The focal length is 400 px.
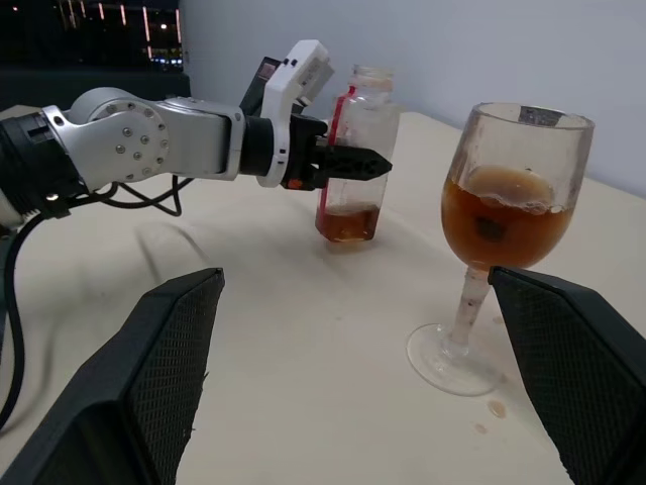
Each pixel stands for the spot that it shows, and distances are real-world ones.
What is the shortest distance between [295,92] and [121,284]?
0.202m

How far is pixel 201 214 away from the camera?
0.412 meters

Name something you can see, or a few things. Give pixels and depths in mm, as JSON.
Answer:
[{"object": "little reddish-brown drink", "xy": [349, 223], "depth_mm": 379}]

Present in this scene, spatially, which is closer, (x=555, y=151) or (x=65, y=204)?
(x=555, y=151)

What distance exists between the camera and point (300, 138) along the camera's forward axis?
0.311 m

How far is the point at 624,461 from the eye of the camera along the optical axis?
62mm

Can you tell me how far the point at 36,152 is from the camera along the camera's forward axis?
227 mm

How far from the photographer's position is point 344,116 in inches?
13.05

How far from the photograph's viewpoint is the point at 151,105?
256mm

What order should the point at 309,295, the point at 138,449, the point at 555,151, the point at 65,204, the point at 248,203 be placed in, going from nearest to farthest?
the point at 138,449 → the point at 555,151 → the point at 65,204 → the point at 309,295 → the point at 248,203

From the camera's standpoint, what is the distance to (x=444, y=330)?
0.298m

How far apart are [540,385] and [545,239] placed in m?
0.142

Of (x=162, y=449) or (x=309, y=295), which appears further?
(x=309, y=295)

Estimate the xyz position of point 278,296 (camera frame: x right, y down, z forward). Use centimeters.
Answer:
(-3.3, 4.3, 31.7)

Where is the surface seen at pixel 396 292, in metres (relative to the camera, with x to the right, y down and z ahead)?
(0.065, 0.042, 0.334)

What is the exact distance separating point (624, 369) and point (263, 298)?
26.9 cm

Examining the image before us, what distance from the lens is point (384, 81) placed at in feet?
1.067

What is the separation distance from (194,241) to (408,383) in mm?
228
